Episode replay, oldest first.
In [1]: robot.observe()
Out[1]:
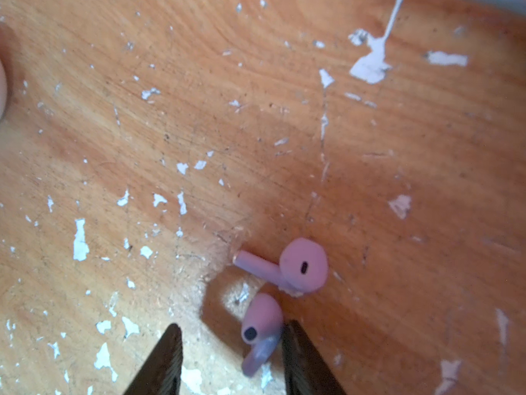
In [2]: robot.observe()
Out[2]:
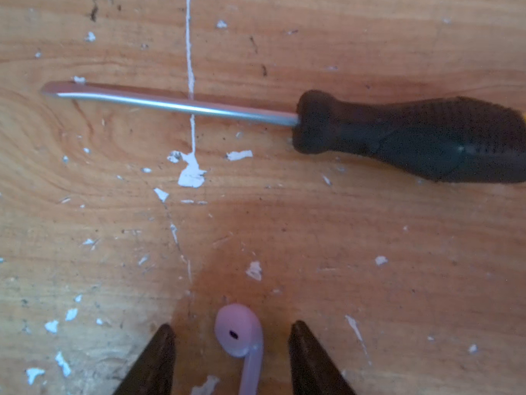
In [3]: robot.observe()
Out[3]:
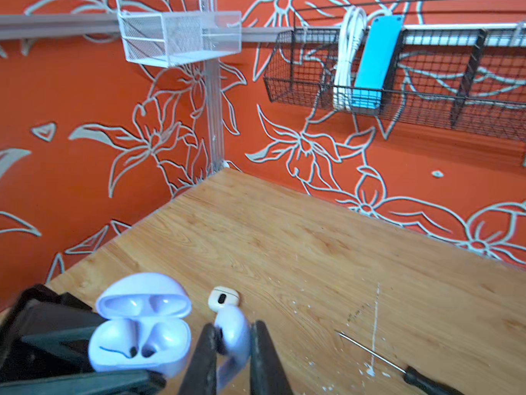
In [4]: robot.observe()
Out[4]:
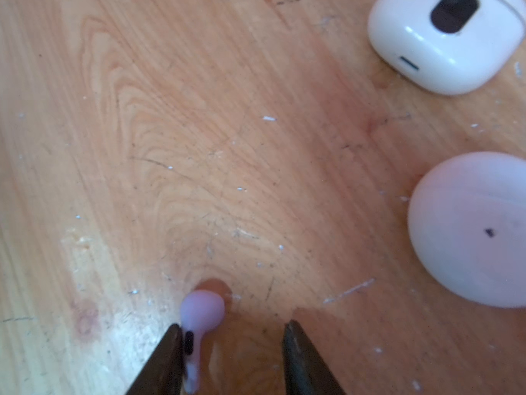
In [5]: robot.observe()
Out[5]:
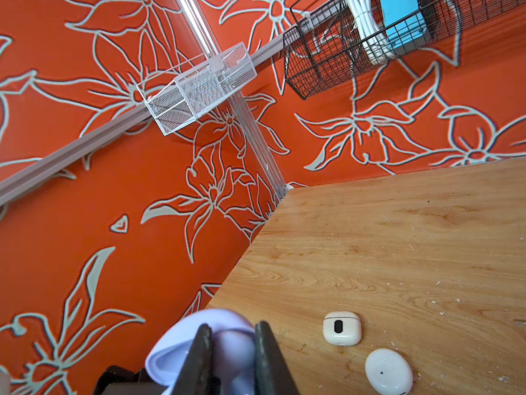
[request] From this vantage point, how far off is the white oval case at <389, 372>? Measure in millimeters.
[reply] approximately 329 millimeters
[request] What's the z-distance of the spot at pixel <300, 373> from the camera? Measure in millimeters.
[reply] approximately 393 millimeters
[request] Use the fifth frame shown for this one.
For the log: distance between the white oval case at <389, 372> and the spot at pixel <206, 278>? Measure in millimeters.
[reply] approximately 464 millimeters
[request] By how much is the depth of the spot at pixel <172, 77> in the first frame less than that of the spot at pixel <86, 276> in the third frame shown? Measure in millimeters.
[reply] 405 millimeters
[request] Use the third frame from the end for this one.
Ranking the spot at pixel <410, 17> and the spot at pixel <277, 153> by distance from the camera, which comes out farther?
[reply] the spot at pixel <277, 153>
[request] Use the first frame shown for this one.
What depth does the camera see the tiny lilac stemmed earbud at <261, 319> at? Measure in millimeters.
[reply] approximately 92 millimeters
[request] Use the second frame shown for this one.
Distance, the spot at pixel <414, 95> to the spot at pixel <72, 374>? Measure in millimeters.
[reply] approximately 171 millimeters
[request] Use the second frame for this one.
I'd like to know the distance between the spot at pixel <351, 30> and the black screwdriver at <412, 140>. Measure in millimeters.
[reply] approximately 55 millimeters
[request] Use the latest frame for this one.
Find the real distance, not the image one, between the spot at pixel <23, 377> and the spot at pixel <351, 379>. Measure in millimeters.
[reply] approximately 516 millimeters
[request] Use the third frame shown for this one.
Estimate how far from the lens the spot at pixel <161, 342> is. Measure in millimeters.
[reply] approximately 128 millimeters
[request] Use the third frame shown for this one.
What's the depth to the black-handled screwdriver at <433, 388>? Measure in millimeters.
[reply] approximately 379 millimeters
